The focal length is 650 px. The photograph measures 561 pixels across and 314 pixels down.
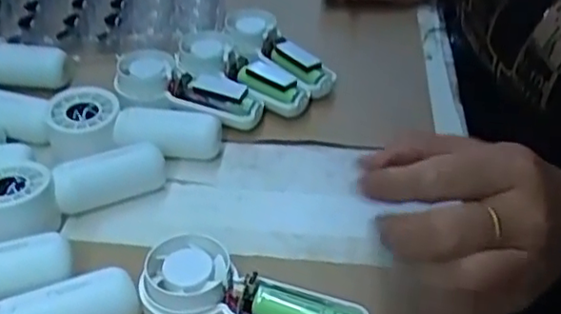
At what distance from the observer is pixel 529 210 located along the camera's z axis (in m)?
0.279

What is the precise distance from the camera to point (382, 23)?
59.0cm

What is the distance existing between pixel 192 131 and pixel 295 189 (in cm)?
8.0

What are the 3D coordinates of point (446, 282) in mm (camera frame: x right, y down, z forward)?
(68, 52, 268)

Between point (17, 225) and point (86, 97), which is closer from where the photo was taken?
point (17, 225)

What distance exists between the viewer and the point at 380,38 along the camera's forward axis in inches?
21.91

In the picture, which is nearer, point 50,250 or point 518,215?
point 518,215

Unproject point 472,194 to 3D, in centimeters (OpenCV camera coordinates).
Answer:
(8.2, 1.6, 27.6)

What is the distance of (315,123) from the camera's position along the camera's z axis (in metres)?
0.455

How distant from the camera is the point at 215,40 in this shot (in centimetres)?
49.6

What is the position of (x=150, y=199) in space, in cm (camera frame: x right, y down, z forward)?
(-7.9, 2.6, 39.9)

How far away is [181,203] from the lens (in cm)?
39.8

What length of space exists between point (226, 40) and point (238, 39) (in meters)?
0.010

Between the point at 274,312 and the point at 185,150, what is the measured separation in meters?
0.155

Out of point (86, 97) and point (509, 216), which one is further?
point (86, 97)

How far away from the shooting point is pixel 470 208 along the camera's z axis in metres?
0.267

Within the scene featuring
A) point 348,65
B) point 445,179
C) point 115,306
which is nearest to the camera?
point 445,179

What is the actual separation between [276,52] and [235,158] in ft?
0.330

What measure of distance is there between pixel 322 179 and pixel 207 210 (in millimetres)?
75

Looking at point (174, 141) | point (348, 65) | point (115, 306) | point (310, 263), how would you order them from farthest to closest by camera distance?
point (348, 65) → point (174, 141) → point (310, 263) → point (115, 306)

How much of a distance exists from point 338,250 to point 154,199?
0.119 meters

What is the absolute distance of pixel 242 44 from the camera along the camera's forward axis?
50.1cm

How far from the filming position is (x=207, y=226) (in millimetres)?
382
